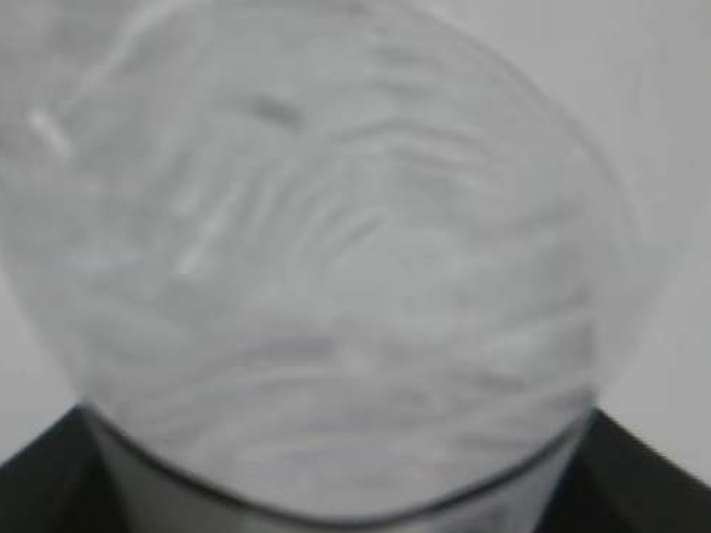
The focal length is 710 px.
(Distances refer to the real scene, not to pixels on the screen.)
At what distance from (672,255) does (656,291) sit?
2.0 cm

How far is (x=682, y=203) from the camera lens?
0.36 meters

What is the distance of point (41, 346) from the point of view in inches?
14.24

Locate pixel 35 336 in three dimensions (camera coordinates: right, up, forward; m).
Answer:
(-0.164, -0.036, 0.364)

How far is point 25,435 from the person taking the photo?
32.7 centimetres

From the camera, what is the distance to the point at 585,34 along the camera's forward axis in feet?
1.19

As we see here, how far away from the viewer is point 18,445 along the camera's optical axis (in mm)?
322

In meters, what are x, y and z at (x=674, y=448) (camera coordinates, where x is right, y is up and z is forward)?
(0.169, -0.096, 0.393)

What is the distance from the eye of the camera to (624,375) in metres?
0.40

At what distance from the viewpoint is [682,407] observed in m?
0.38

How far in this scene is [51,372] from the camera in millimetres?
355
